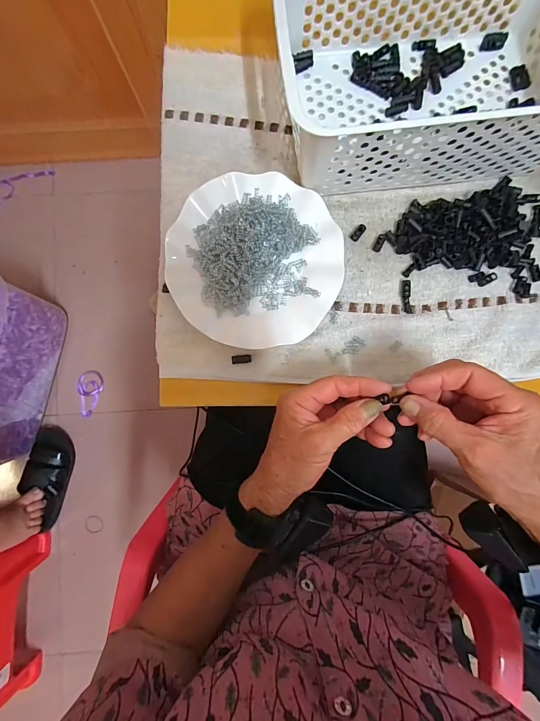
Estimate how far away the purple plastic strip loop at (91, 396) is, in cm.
85.0
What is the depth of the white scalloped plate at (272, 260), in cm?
34.4
